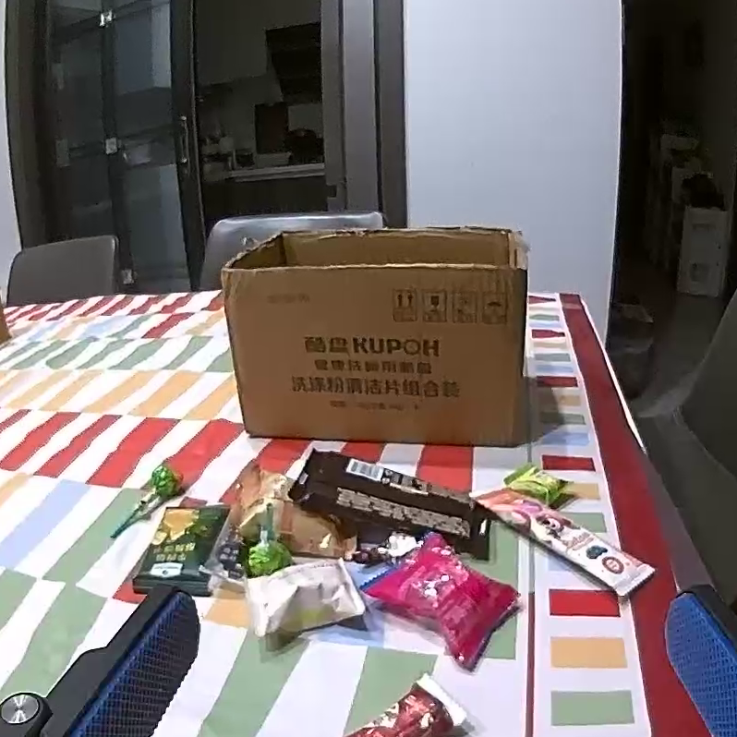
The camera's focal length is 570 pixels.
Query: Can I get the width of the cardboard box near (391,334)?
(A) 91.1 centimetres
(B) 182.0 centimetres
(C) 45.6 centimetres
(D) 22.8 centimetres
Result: D
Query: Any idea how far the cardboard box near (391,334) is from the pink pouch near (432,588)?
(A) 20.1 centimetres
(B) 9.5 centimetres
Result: A
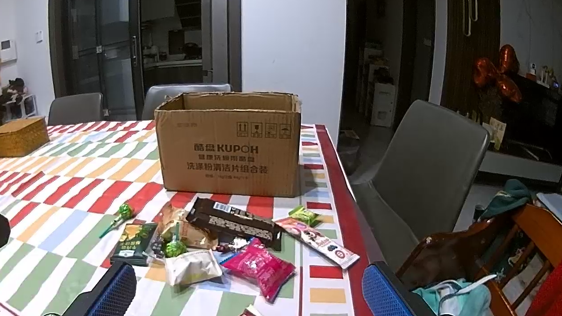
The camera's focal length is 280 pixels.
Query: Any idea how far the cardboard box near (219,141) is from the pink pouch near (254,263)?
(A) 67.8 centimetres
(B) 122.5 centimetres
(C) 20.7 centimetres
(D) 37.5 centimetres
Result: C
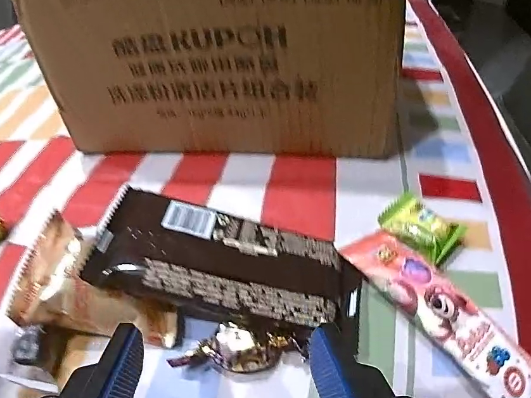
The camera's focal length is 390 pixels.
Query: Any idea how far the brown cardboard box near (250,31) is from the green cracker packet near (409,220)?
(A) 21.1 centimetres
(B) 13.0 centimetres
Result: B
